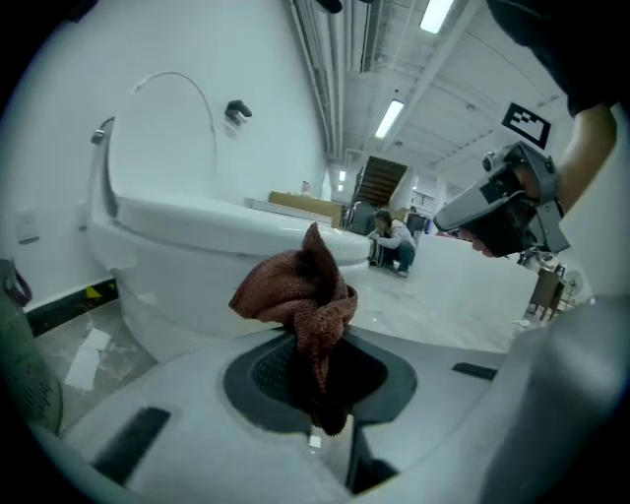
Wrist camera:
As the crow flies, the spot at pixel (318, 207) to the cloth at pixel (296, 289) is 156 cm.
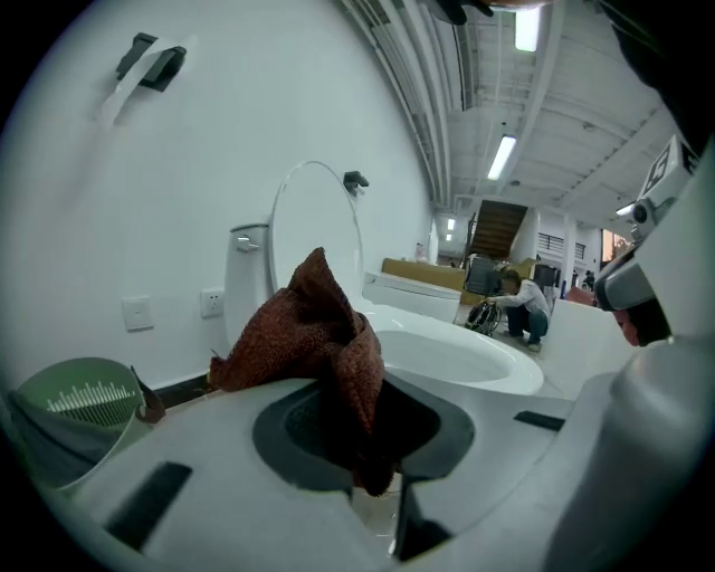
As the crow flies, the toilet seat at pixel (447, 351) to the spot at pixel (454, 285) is 129 cm.
